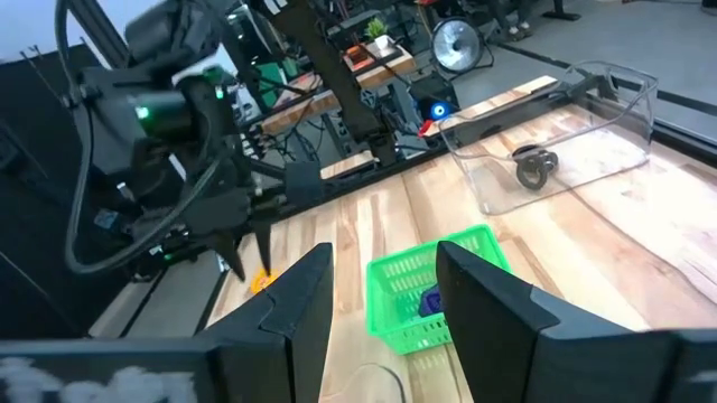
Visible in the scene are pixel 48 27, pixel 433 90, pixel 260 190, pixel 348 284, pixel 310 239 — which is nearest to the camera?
pixel 260 190

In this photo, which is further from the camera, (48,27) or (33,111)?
(48,27)

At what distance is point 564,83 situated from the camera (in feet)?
2.255

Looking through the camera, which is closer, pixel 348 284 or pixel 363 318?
pixel 363 318

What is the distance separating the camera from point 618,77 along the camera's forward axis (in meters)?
0.578

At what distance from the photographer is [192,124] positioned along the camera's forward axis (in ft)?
1.040

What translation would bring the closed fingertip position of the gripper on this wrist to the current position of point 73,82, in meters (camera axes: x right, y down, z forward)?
(-0.211, -0.102, 0.147)

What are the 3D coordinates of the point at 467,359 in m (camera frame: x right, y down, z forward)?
(0.026, 0.038, 0.085)

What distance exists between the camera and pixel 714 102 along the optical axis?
178.2cm

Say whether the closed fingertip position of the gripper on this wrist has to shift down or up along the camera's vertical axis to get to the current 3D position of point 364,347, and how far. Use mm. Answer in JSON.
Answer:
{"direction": "down", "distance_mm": 151}

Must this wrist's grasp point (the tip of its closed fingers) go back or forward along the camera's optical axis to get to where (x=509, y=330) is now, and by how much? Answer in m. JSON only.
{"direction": "back", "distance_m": 0.041}

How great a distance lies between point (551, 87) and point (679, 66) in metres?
2.233

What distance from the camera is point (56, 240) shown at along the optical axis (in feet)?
8.293

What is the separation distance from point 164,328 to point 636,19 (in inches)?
167.84

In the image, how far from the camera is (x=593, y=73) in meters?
0.635

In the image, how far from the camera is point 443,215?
560 millimetres

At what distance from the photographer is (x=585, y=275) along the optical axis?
0.373m

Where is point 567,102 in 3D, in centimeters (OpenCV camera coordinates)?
(39.1, -18.0, 67.1)

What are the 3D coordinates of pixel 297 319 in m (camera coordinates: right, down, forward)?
(-0.010, 0.021, 0.062)

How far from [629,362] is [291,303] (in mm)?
51

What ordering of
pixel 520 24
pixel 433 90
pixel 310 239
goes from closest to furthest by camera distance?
pixel 310 239, pixel 433 90, pixel 520 24

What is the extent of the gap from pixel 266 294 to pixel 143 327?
273.3 cm

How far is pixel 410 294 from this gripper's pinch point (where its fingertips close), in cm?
35.9

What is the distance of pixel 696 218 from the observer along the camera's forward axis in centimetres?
37.2

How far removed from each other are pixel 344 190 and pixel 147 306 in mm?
2426

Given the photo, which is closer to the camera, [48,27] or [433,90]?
[433,90]

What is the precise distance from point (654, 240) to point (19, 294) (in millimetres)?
3121
